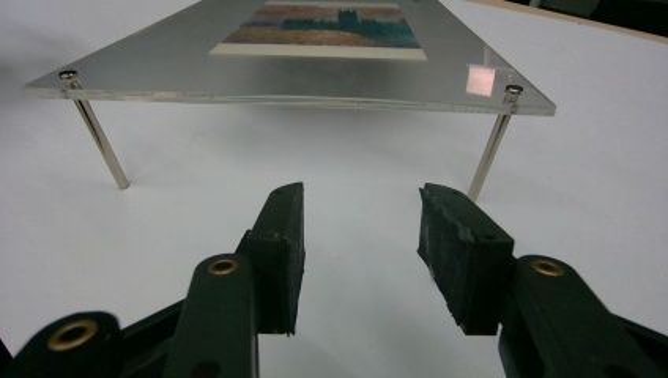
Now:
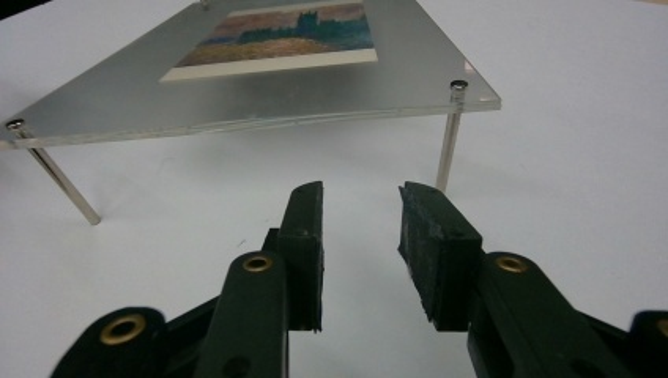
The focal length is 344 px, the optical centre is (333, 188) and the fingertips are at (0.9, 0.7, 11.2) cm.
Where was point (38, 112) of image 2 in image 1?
[90, 65]
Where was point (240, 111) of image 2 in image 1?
[285, 88]
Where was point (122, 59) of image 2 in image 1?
[165, 28]
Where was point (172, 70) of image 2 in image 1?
[220, 44]
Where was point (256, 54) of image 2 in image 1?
[303, 40]
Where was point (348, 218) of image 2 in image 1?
[366, 216]
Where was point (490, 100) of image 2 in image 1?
[544, 106]
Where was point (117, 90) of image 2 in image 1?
[165, 55]
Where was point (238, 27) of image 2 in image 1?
[279, 15]
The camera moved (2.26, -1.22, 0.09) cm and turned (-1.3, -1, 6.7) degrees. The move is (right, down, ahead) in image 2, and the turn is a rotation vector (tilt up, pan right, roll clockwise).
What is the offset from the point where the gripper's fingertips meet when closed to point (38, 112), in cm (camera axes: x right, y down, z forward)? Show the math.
Same point in image 1: (90, 65)
Lens distortion: small
With the camera's turn undone = (90, 65) rotated by (1.3, 1, -6.7) degrees = (84, 87)
Disparity in x = 84 - 38 = 46 px
Pixels from centre = 84 - 333 = -249 px
Depth = (focal length × move right - pixels from centre × move ahead) / disparity = (344 × 2.26 - (-249) × 0.09) / 46 = (777.44 - (-22.41)) / 46 = 799.85 / 46 = 17.4 cm
Right of the camera ≈ -15.1 cm
Down from the camera ≈ -3.9 cm
Offset = (right, down, depth) - fingertips = (-15.1, -3.9, 17.4) - (0.9, 0.7, 11.2) = (-16.0, -4.6, 6.2) cm
Between the fingers? no
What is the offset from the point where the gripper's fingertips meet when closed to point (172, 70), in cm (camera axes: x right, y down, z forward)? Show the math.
Same point in image 1: (220, 44)
Lens distortion: small
With the camera's turn undone = (220, 44) rotated by (1.3, 1, -6.7) degrees = (209, 50)
Disparity in x = 209 - 172 = 37 px
Pixels from centre = 209 - 333 = -124 px
Depth = (focal length × move right - pixels from centre × move ahead) / disparity = (344 × 2.26 - (-124) × 0.09) / 37 = (777.44 - (-11.16)) / 37 = 788.6 / 37 = 21.3 cm
Right of the camera ≈ -10.1 cm
Down from the camera ≈ -7.4 cm
Offset = (right, down, depth) - fingertips = (-10.1, -7.4, 21.3) - (0.9, 0.7, 11.2) = (-11.0, -8.1, 10.1) cm
Between the fingers? no
